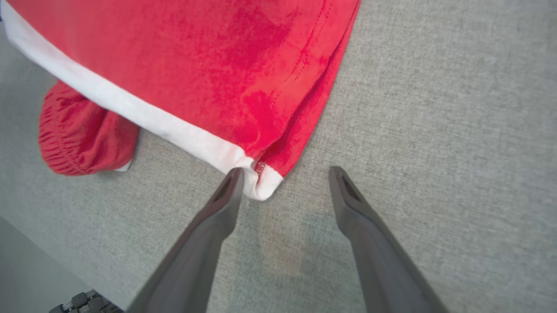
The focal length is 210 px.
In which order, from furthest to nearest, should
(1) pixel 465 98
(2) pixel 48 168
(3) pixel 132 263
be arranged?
(2) pixel 48 168, (3) pixel 132 263, (1) pixel 465 98

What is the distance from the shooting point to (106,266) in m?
0.144

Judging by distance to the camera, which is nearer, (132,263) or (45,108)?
(45,108)

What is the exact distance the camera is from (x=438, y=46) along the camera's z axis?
4.24 inches

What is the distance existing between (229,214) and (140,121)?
0.216 feet

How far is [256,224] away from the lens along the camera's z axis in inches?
4.52

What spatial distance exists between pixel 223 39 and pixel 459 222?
0.149 m

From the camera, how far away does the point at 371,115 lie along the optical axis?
0.356 ft

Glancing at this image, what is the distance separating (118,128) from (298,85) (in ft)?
0.346

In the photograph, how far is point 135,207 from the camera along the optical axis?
0.137 metres

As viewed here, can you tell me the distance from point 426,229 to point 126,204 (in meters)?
0.172

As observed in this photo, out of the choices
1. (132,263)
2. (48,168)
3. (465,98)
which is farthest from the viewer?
(48,168)

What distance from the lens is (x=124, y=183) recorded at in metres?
0.141

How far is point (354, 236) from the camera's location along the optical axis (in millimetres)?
78

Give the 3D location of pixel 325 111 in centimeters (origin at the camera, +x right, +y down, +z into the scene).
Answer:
(2.5, -2.3, 11.4)

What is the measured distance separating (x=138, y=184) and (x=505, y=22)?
228mm

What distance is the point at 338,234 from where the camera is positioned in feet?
0.342

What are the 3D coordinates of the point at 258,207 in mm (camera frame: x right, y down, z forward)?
(-11, 28, 116)

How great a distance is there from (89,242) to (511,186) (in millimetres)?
251

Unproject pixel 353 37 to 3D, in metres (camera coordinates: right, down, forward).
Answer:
(0.042, -0.066, 0.118)

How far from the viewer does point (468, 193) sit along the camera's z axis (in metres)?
0.094

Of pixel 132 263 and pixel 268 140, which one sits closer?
pixel 268 140

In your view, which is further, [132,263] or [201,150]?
[132,263]
